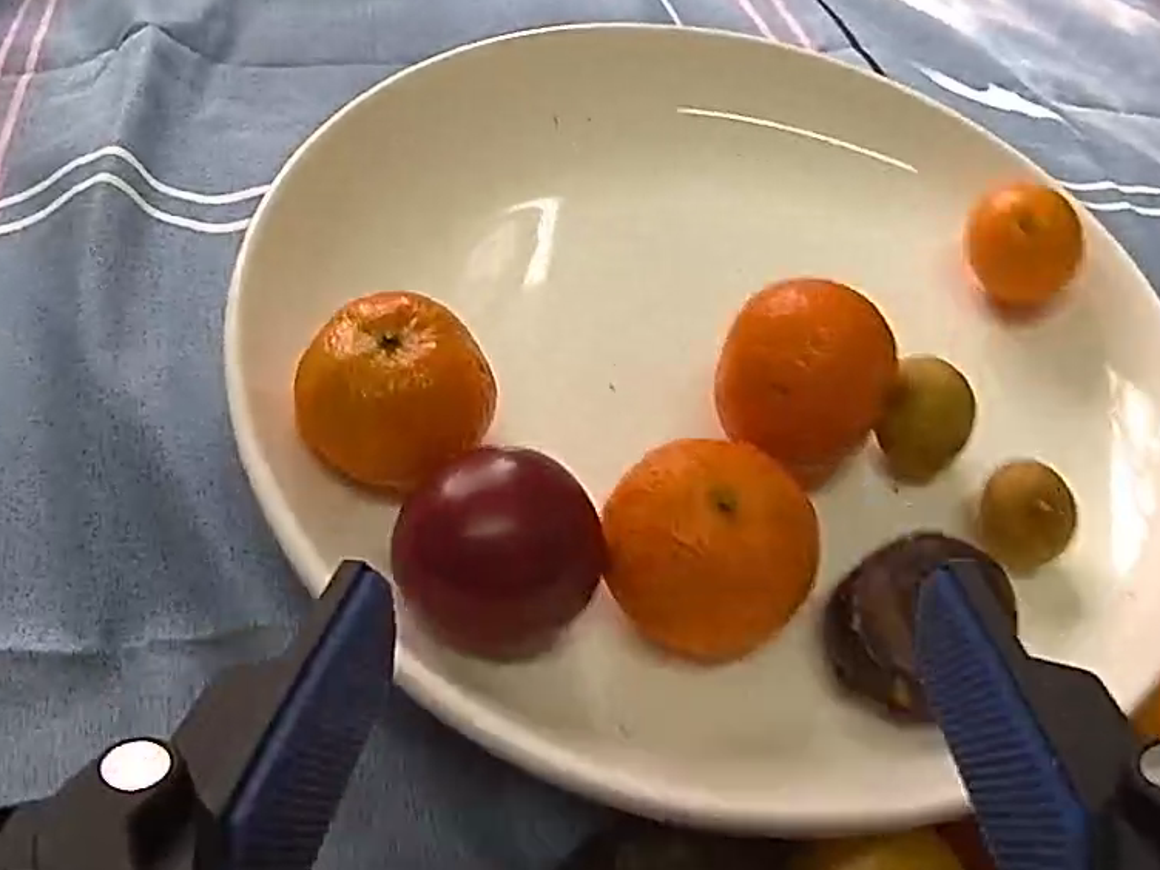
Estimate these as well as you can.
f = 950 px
Q1. Cropping steadily from the left border, which object starts losing pixels first: the mandarin seen at (708, 548) or the dark red plum?
A1. the dark red plum

Q2. Leave the rightmost of the two items and take the other. Which one gets taken, the dark red plum or the mandarin seen at (708, 548)?
A2. the dark red plum

